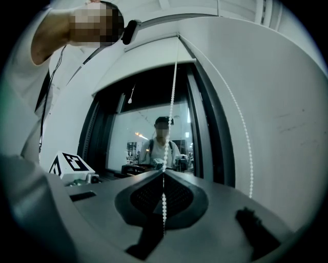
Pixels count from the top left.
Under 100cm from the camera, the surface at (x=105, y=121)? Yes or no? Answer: Yes
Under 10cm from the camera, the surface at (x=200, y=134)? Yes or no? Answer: No
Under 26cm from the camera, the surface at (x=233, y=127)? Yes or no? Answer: Yes
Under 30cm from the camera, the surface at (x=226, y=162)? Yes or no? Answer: Yes
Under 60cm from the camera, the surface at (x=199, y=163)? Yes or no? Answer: Yes
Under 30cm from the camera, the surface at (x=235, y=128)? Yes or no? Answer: Yes
